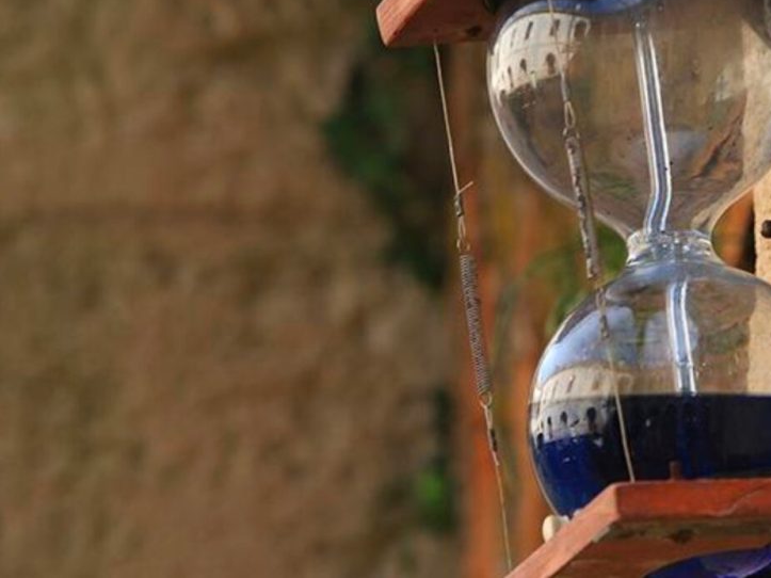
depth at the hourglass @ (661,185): 4 feet.
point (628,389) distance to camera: 4 feet.
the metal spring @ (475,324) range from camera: 4 feet.
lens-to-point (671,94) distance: 4 feet.
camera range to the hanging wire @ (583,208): 4 feet.
